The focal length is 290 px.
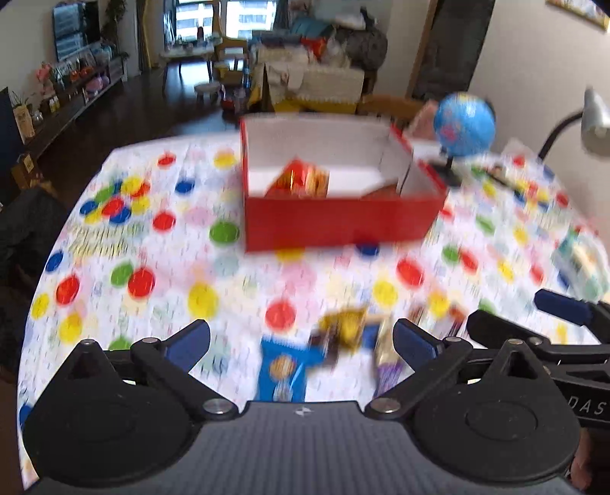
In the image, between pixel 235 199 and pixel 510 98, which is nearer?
pixel 235 199

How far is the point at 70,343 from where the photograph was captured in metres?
0.259

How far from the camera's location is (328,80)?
1738 mm

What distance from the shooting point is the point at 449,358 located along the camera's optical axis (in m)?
0.080

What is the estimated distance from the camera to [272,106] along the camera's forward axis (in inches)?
73.21

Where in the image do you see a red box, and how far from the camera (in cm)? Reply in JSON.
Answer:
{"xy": [339, 221], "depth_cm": 35.8}

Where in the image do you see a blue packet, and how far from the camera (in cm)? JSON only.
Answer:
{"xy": [282, 371], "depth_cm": 25.7}

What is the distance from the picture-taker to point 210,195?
1.497 feet

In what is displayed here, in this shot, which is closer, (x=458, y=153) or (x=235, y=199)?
(x=235, y=199)

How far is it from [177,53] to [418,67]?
8.524 ft

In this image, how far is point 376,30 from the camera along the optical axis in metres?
1.587

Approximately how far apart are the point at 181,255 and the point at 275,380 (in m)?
0.219

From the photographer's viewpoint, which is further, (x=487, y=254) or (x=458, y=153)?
(x=458, y=153)

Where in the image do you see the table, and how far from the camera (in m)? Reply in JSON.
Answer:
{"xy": [171, 266], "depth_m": 0.357}

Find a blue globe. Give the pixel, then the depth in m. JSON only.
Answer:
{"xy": [463, 126], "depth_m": 0.443}

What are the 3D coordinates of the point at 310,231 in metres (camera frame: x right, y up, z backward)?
(0.011, 0.028, -0.367)

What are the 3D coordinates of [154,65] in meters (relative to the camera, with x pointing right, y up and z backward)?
(-2.346, 3.009, -3.384)

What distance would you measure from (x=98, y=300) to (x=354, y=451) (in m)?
0.383

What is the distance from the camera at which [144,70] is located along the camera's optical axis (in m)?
3.304

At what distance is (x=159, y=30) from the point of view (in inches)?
118.37

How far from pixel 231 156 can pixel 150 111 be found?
2581mm
